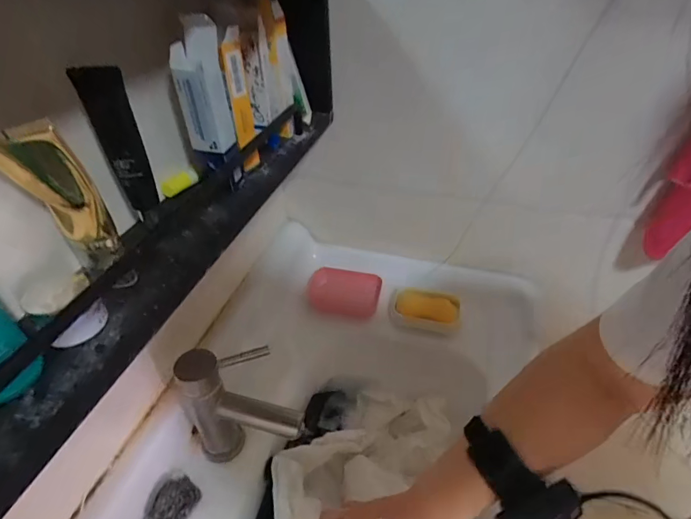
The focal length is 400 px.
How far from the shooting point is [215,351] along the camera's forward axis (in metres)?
0.607

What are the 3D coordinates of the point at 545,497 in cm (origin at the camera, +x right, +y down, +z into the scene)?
(16.8, 19.9, 33.7)

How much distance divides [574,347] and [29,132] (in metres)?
0.459

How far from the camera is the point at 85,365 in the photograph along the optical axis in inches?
10.79

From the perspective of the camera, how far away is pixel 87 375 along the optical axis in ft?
0.884

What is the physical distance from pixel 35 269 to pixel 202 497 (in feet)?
1.107

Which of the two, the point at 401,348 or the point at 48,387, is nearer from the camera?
the point at 48,387

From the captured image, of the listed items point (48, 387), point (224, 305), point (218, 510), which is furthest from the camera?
point (224, 305)

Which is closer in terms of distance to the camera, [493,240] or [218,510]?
[218,510]

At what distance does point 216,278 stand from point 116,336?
0.335 m

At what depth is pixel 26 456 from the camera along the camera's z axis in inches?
9.09

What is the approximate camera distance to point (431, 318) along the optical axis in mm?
690

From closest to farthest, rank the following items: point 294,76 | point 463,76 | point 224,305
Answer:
point 294,76, point 224,305, point 463,76

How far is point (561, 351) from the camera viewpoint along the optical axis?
381 millimetres

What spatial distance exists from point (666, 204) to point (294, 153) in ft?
1.671

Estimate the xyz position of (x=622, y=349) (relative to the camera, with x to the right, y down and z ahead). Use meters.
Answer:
(0.218, 0.071, 0.317)

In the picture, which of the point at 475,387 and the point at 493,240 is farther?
the point at 493,240

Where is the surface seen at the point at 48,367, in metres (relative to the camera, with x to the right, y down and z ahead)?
(-0.202, 0.073, 0.274)

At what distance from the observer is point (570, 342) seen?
0.381 metres

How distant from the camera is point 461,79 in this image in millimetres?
727

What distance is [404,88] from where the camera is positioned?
2.392 ft

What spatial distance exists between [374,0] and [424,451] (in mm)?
617

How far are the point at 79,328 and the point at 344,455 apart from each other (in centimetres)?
40.7
